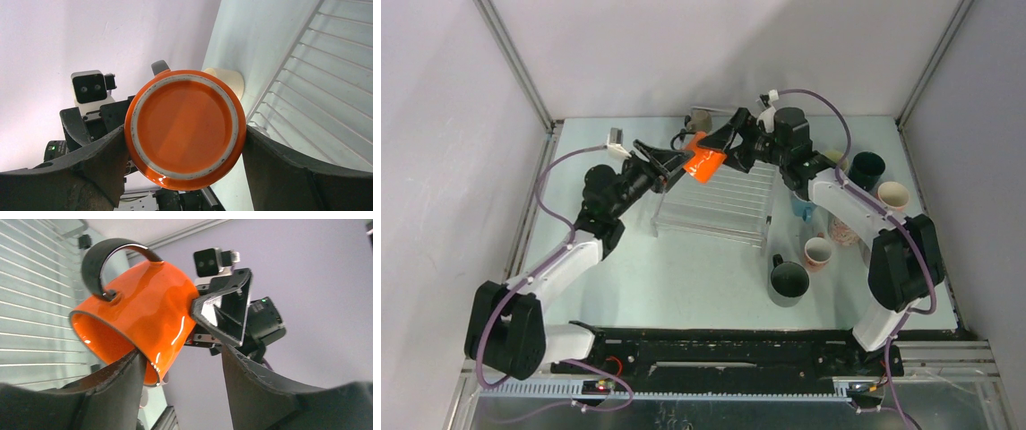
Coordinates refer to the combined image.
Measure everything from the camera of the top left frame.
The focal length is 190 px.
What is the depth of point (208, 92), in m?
0.126
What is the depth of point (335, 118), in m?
0.292
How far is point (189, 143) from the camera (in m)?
0.120
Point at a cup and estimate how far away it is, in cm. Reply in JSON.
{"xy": [185, 127], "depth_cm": 12.3}
